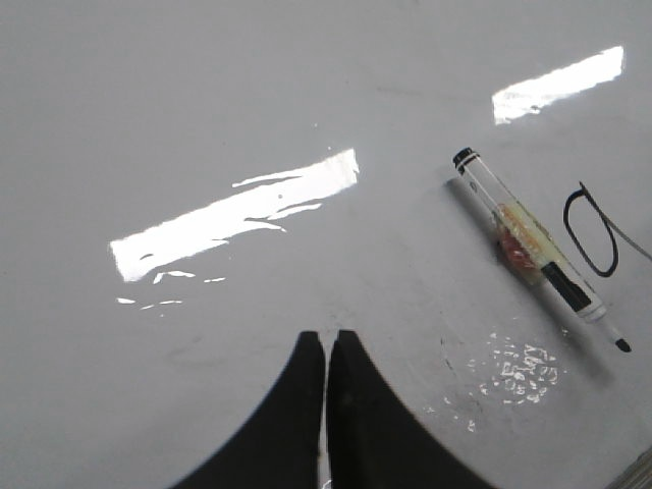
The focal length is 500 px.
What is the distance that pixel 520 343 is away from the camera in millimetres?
288

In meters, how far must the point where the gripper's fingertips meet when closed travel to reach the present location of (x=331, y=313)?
0.162

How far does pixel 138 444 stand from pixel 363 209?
0.173 metres

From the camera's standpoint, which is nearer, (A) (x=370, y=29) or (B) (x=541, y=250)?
(B) (x=541, y=250)

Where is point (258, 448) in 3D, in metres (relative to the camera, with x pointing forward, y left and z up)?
(0.069, 0.009, -0.031)

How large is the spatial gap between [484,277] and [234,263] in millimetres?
148

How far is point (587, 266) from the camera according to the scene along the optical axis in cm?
32.1

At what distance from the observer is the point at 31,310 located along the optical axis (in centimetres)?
25.0

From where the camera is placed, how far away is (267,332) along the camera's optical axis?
0.266 metres

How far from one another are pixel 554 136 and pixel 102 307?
0.319 m

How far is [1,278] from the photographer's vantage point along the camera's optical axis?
254 millimetres

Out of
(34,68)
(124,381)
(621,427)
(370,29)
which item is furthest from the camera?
(370,29)

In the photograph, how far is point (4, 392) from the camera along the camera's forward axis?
0.232 m

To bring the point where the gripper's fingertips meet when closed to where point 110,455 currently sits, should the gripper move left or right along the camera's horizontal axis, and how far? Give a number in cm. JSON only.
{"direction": "left", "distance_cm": 9.7}

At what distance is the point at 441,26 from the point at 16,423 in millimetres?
374

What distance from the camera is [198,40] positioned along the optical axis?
0.342 metres

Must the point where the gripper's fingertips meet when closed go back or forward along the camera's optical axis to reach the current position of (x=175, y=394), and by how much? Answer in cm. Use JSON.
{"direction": "forward", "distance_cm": 12.9}

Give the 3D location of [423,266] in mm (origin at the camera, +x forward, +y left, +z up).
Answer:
(300, -58, -25)

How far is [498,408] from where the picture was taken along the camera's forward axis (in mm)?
270

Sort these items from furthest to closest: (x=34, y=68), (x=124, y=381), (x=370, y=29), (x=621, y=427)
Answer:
(x=370, y=29) > (x=34, y=68) > (x=621, y=427) > (x=124, y=381)

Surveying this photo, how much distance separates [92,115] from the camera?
303 millimetres

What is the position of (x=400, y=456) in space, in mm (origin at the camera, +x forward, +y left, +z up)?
(68, -10, -31)

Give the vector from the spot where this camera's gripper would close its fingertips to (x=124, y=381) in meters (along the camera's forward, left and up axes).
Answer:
(0.127, 0.097, -0.043)

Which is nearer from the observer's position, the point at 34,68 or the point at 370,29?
the point at 34,68

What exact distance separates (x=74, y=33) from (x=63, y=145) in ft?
0.279

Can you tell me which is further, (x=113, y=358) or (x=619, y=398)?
(x=619, y=398)

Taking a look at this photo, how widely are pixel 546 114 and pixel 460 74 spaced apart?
0.070 meters
